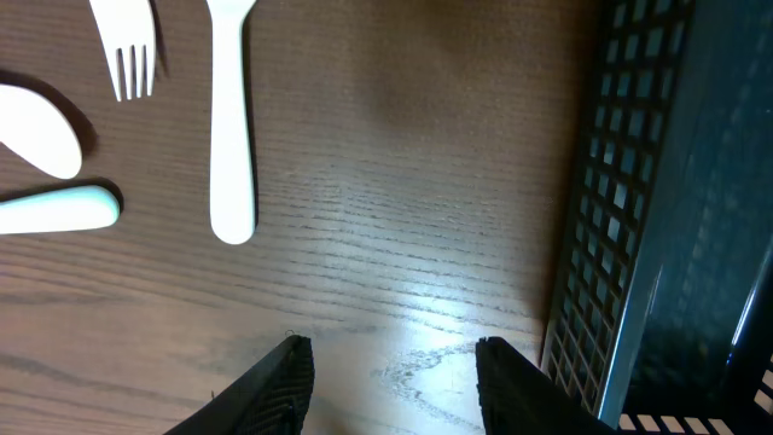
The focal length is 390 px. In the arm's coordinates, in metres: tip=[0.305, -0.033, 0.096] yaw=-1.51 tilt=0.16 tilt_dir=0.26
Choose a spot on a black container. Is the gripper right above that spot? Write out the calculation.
Black container: pixel (658, 349)
Where the gripper would land: (394, 222)
Offset right in the image ~ 0.145 m
Offset up in the image ~ -0.069 m
Image right, in the arm's axes = (cos(yaw), sin(yaw)) = (cos(-1.51), sin(-1.51)) = (0.061, -0.998)
Image up, in the arm's axes = (-sin(yaw), cos(yaw)) = (0.998, 0.061)
Move = offset right * image right + offset up * image up = 0.145 * (0.061, -0.998) + (-0.069) * (0.998, 0.061) = (-0.060, -0.149) m
New position = tip + move = (0.305, -0.033) + (-0.060, -0.149) = (0.245, -0.182) m
Distance to move = sqrt((-0.060)**2 + (-0.149)**2) = 0.161 m
Lined up (within 0.02 m)? 0.161 >= 0.02, so no
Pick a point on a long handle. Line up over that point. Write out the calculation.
Long handle: pixel (232, 195)
Where the gripper would land: (394, 222)
Offset right in the image ~ -0.079 m
Offset up in the image ~ 0.014 m
Image right, in the arm's axes = (cos(yaw), sin(yaw)) = (cos(-1.51), sin(-1.51)) = (0.061, -0.998)
Image up, in the arm's axes = (-sin(yaw), cos(yaw)) = (0.998, 0.061)
Move = offset right * image right + offset up * image up = -0.079 * (0.061, -0.998) + 0.014 * (0.998, 0.061) = (0.009, 0.080) m
New position = tip + move = (0.305, -0.033) + (0.009, 0.080) = (0.314, 0.047) m
Distance to move = sqrt(0.009**2 + 0.080**2) = 0.081 m
Lined up already (within 0.02 m)? 0.081 >= 0.02, so no
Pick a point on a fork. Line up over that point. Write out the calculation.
Fork: pixel (133, 28)
Where the gripper would land: (394, 222)
Offset right in the image ~ -0.116 m
Offset up in the image ~ 0.088 m
Image right, in the arm's axes = (cos(yaw), sin(yaw)) = (cos(-1.51), sin(-1.51)) = (0.061, -0.998)
Image up, in the arm's axes = (-sin(yaw), cos(yaw)) = (0.998, 0.061)
Move = offset right * image right + offset up * image up = -0.116 * (0.061, -0.998) + 0.088 * (0.998, 0.061) = (0.081, 0.121) m
New position = tip + move = (0.305, -0.033) + (0.081, 0.121) = (0.386, 0.088) m
Distance to move = sqrt(0.081**2 + 0.121**2) = 0.146 m
Lined up already (within 0.02 m)? 0.146 >= 0.02, so no
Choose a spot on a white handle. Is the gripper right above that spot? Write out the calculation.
White handle: pixel (76, 209)
Where the gripper would land: (394, 222)
Offset right in the image ~ -0.160 m
Offset up in the image ~ 0.005 m
Image right, in the arm's axes = (cos(yaw), sin(yaw)) = (cos(-1.51), sin(-1.51)) = (0.061, -0.998)
Image up, in the arm's axes = (-sin(yaw), cos(yaw)) = (0.998, 0.061)
Move = offset right * image right + offset up * image up = -0.160 * (0.061, -0.998) + 0.005 * (0.998, 0.061) = (-0.005, 0.160) m
New position = tip + move = (0.305, -0.033) + (-0.005, 0.160) = (0.300, 0.127) m
Distance to move = sqrt((-0.005)**2 + 0.160**2) = 0.160 m
Lined up (within 0.02 m)? 0.160 >= 0.02, so no
